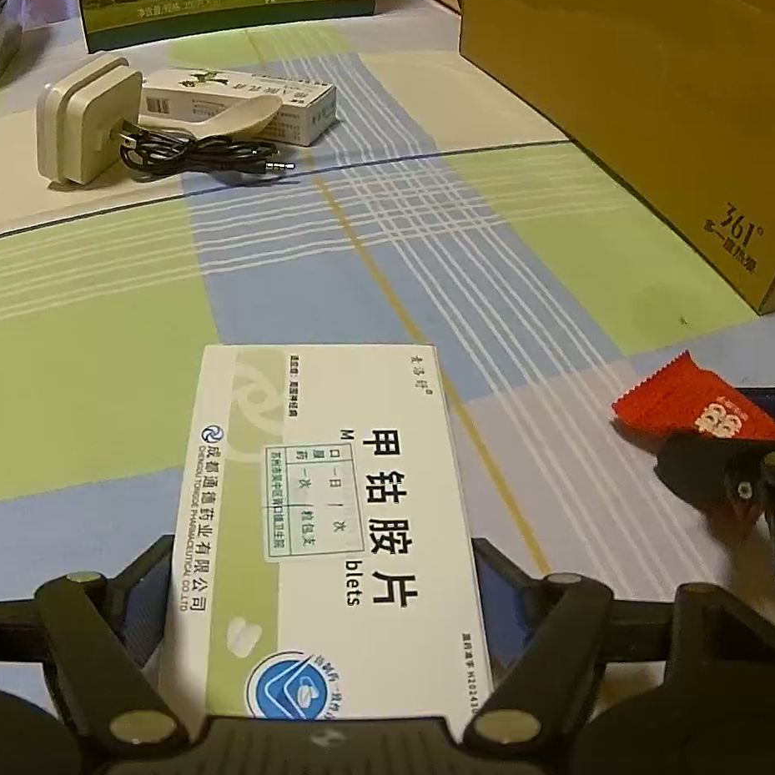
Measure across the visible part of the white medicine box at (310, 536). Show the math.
Real span ~ 6.7 cm
Edge pixels: (175, 532), (469, 541)
Apparent span = sqrt((469 - 175)**2 + (541 - 532)**2) = 294 px
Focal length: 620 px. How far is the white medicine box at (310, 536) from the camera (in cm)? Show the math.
Distance from the camera = focal length * real span / apparent span = 620 * 6.7 / 294 = 14.1 cm
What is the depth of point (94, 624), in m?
0.08
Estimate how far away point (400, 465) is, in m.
0.15
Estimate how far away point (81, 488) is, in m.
0.18
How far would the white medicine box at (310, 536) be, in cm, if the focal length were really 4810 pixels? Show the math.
Distance from the camera = focal length * real span / apparent span = 4810 * 6.7 / 294 = 109.6 cm
